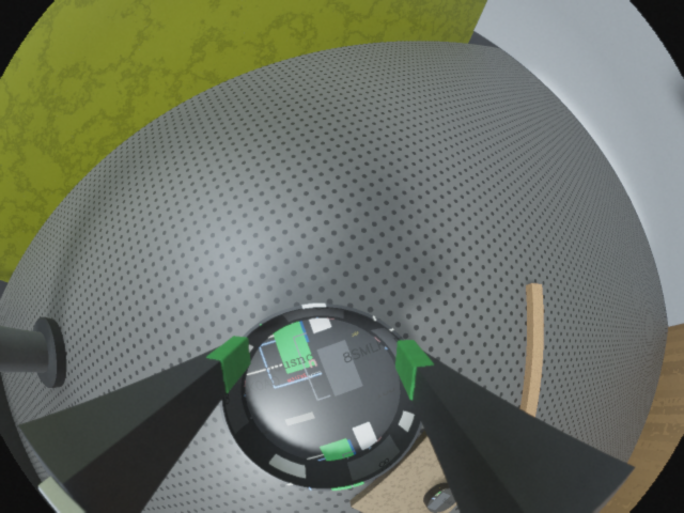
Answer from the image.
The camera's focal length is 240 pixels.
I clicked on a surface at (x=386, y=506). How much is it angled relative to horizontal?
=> 0°
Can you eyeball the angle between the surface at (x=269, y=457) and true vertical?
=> 11°
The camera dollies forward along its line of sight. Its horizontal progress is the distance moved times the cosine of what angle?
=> 72°
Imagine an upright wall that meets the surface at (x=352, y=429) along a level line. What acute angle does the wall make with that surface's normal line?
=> 0°
